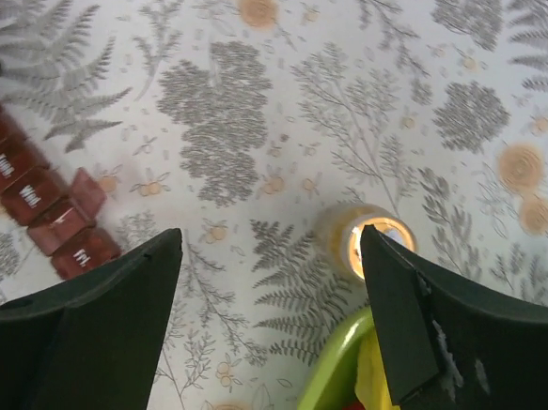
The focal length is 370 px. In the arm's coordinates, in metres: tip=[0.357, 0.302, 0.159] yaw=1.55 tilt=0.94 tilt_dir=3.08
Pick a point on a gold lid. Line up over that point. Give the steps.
Gold lid: pixel (392, 227)
Spot straight below the gripper: (263, 225)
Gap right in the image ≈ 0.067 m
Gap up in the image ≈ 0.002 m
Image right, in the arm's axes = (cos(yaw), sin(yaw)) = (cos(1.55), sin(1.55)) = (0.021, 1.000)
Image up, in the arm's axes = (-sin(yaw), cos(yaw)) = (-1.000, 0.021)
Move = gap right * image right + gap up * image up = 0.067 * (0.021, 1.000) + 0.002 * (-1.000, 0.021) = (-0.001, 0.067) m
Goal = tip + move = (0.357, 0.302) + (-0.001, 0.067) = (0.356, 0.369) m
Length of the move = sqrt((-0.001)^2 + 0.067^2) = 0.067 m
Lined up already (within 0.02 m)? 0.067 >= 0.02, so no
